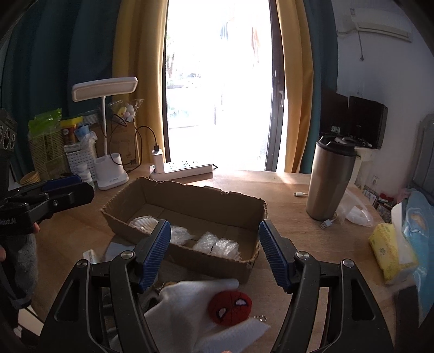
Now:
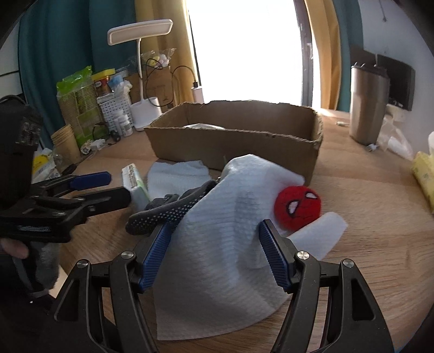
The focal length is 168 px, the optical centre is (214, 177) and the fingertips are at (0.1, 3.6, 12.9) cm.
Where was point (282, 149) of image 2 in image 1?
[217, 264]
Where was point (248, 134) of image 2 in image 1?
[186, 250]
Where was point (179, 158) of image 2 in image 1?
[133, 242]
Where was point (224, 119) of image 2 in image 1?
[177, 201]
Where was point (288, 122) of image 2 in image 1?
[237, 213]
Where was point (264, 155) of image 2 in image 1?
[201, 270]
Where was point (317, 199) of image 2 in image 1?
[247, 304]
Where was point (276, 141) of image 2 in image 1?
[211, 260]
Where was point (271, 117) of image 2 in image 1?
[221, 207]
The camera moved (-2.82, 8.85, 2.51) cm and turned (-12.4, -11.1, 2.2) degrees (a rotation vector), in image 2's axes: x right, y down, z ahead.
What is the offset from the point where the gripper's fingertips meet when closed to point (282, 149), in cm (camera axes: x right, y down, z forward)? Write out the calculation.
Same point in image 1: (217, 264)
Lens distortion: too large to triangulate
Depth: about 16.4 cm
Right of the camera: about 7.2 cm
Down from the camera: about -3.0 cm
Offset = (right, down, depth) - fingertips = (7.2, -3.0, 16.4) - (0.1, 3.6, 12.9) = (7.1, -6.6, 3.5) cm
If I closed now, would that point be between the fingertips? no
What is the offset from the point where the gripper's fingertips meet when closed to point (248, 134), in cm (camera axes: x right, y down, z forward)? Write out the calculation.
Same point in image 1: (186, 250)
Lens distortion: too large to triangulate
Depth: about 17.0 cm
Right of the camera: about 3.5 cm
Down from the camera: about -4.6 cm
Offset = (right, down, depth) - fingertips = (3.5, -4.6, 17.0) - (0.1, 3.6, 12.9) = (3.4, -8.2, 4.1) cm
If I closed now, would that point be between the fingertips? no
